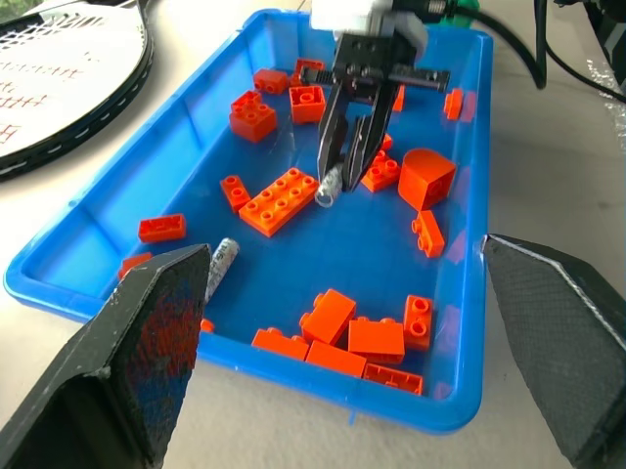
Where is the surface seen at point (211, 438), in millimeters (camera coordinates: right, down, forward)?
(-53, 104, 198)

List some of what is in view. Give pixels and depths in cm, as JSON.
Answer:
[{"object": "long flat orange brick", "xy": [283, 200], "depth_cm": 27.3}]

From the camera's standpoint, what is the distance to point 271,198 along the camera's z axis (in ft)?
0.909

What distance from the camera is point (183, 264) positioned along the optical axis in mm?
82

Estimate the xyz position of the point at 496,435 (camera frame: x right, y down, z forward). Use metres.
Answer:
(0.092, 0.099, 0.191)

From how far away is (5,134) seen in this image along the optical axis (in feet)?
1.145

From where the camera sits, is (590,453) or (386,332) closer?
(590,453)

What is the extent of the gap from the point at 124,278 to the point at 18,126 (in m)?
0.393

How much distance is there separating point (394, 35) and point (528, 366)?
0.211 m

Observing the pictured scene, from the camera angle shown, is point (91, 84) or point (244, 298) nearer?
point (244, 298)

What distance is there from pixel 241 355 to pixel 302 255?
0.105 metres

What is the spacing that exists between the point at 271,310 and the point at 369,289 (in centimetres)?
6.1

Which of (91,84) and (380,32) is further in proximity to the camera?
(91,84)

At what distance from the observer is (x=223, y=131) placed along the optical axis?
0.340m

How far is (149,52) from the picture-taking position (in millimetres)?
423

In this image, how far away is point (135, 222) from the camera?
0.262m

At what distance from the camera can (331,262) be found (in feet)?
0.832

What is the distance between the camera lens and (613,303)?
62mm
